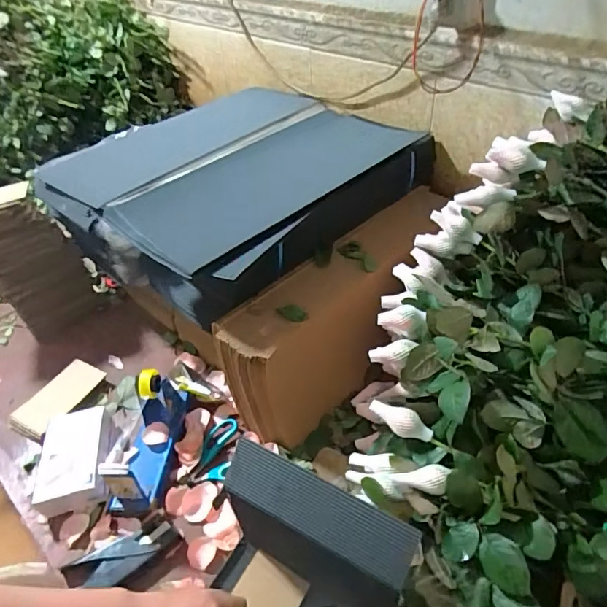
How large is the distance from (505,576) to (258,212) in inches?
27.75

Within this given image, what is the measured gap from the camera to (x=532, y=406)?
0.565 m

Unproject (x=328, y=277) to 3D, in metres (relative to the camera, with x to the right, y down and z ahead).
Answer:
(0.043, -0.043, 0.769)

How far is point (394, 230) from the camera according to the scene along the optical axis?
2.590 ft

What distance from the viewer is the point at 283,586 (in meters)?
0.594

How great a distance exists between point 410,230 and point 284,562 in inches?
20.56

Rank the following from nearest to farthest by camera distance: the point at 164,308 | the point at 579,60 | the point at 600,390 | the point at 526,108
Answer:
the point at 600,390 < the point at 579,60 < the point at 526,108 < the point at 164,308

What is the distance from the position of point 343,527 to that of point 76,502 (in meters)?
0.447

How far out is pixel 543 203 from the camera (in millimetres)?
629

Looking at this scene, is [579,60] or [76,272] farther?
[76,272]

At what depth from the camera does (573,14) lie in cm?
70.2

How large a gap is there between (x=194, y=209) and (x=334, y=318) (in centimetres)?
38.7

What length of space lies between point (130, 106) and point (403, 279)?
110.6 cm

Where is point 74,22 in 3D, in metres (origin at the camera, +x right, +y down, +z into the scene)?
(-0.675, -0.831, 1.395)

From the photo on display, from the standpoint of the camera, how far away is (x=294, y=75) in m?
1.145

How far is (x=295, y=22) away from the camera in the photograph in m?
1.044

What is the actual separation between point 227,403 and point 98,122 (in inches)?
40.95

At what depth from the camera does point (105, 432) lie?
0.783m

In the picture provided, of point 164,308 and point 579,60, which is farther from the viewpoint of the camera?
point 164,308

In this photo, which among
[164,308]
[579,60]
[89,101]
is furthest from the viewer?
[89,101]

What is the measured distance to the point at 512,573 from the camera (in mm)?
447

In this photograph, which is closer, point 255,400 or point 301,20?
point 255,400

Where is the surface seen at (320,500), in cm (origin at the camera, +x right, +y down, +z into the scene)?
(1.9, 20.4, 48.8)
